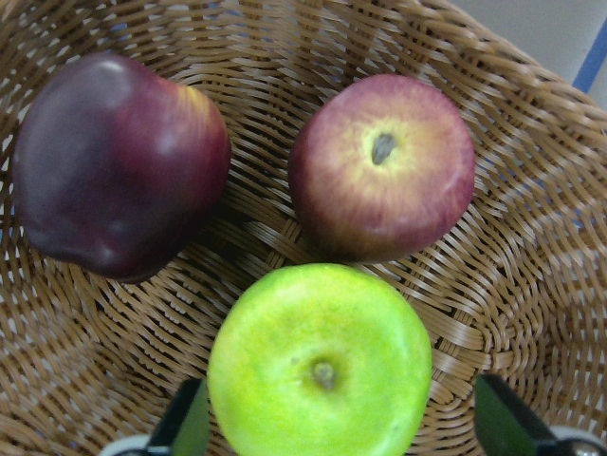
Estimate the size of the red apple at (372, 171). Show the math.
True span ≈ 6.9 cm
Endpoints: (293, 204), (468, 133)
Span in pixels = sqrt((468 - 293)^2 + (204 - 133)^2) = 189 px
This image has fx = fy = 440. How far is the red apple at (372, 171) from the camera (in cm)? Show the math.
Depth = focal length * true span / span in pixels = 440 * 6.9 / 189 = 16.1 cm
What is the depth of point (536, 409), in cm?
22.5
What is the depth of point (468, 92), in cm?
19.4
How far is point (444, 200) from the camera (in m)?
0.155
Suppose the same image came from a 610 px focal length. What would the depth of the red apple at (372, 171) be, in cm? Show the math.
Depth = focal length * true span / span in pixels = 610 * 6.9 / 189 = 22.3 cm
